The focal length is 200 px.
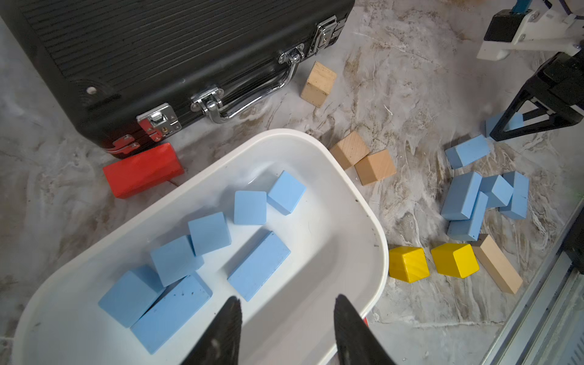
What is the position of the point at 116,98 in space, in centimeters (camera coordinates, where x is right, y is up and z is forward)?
(-12.8, 6.3, 15.2)

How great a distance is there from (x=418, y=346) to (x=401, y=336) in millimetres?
24

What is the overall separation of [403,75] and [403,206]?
0.187 metres

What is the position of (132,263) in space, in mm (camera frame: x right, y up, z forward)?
(-137, -62, 179)

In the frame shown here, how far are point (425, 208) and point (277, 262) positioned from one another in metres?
0.212

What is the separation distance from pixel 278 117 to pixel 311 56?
0.080 meters

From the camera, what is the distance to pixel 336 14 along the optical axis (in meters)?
0.222

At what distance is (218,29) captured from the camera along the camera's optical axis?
18.3 centimetres

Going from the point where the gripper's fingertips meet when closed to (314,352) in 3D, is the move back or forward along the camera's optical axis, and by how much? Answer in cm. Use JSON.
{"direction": "forward", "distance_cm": 6.6}

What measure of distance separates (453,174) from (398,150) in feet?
0.306

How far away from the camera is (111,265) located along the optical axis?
0.157 m

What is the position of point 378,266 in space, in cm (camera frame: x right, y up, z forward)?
(8.0, -6.5, 18.1)

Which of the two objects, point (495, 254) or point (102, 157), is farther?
point (495, 254)

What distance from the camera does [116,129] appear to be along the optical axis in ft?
0.513

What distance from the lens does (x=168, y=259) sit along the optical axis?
169 millimetres

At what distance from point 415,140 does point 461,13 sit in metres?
0.273

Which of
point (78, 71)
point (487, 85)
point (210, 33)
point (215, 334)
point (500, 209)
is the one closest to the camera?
point (215, 334)

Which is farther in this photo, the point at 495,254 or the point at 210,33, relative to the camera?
the point at 495,254

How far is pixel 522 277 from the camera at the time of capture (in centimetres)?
29.2

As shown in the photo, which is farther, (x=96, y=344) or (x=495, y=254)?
(x=495, y=254)

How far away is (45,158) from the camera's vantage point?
18.9cm

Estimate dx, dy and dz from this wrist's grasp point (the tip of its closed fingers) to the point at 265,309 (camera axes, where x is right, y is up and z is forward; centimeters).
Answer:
(-2.4, -6.4, 11.2)

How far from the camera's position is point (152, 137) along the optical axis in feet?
0.619

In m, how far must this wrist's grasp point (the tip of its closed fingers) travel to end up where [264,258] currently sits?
0.108

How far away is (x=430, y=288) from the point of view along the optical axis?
257 millimetres

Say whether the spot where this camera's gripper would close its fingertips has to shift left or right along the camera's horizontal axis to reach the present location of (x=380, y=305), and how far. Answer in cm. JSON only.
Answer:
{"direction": "right", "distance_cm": 10.6}

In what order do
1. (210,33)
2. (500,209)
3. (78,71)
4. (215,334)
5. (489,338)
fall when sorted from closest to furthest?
1. (215,334)
2. (78,71)
3. (210,33)
4. (489,338)
5. (500,209)
